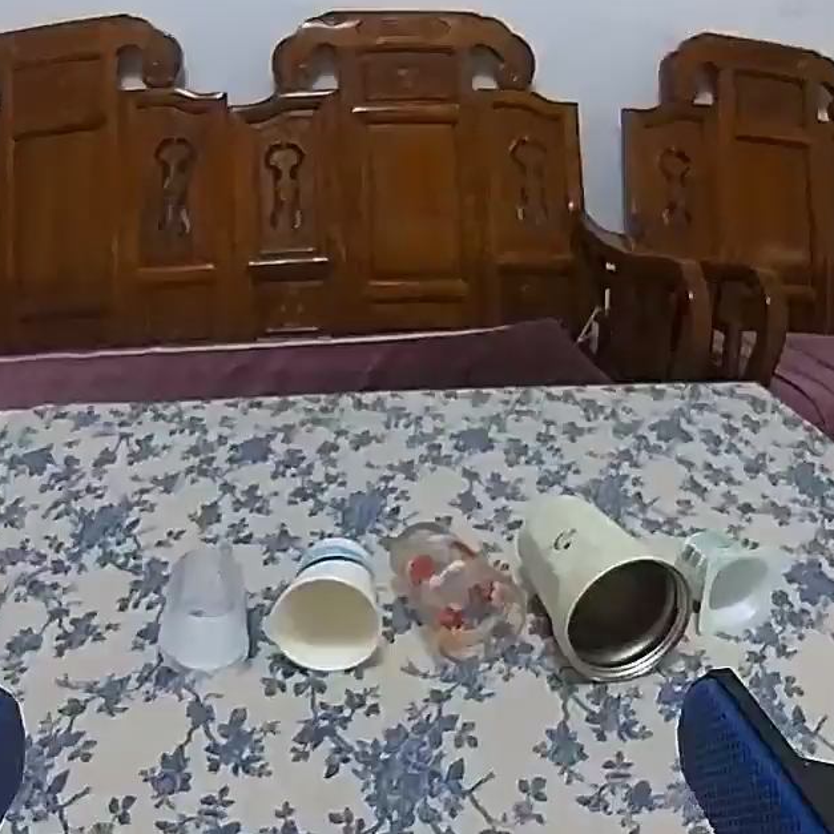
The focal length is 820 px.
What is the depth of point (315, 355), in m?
1.494
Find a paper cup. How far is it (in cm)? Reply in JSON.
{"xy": [329, 627], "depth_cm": 53.0}
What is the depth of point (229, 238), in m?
1.575
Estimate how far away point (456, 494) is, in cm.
76.1
